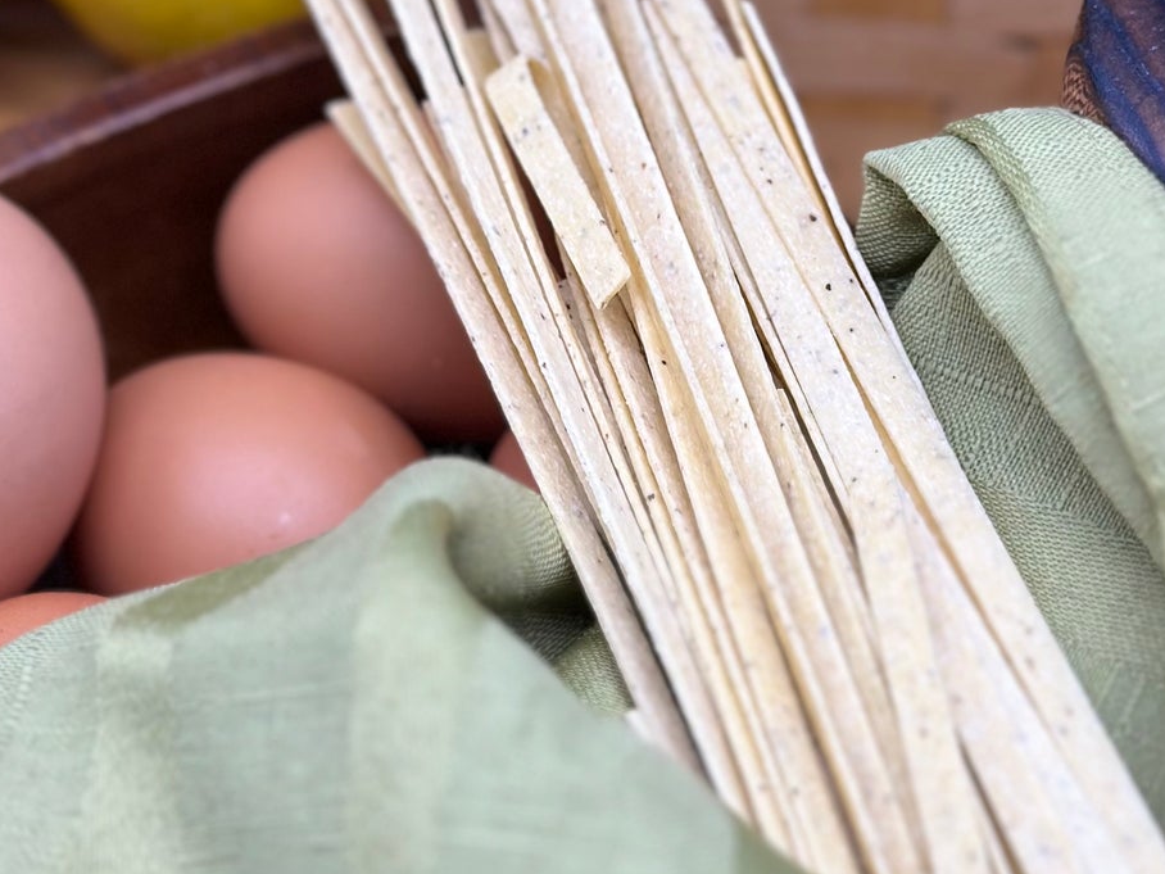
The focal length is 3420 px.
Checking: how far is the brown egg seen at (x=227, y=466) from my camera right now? 44.0cm
